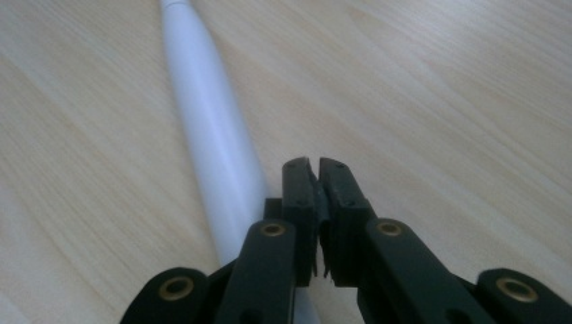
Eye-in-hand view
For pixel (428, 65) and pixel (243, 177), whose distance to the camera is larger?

pixel (428, 65)

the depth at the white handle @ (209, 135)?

roughly 12.4 cm

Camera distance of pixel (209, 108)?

roughly 12.9 cm

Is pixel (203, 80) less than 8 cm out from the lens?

no

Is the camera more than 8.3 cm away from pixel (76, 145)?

yes

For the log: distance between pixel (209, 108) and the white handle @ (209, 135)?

roughly 1.3 cm

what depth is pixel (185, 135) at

roughly 13.4 cm

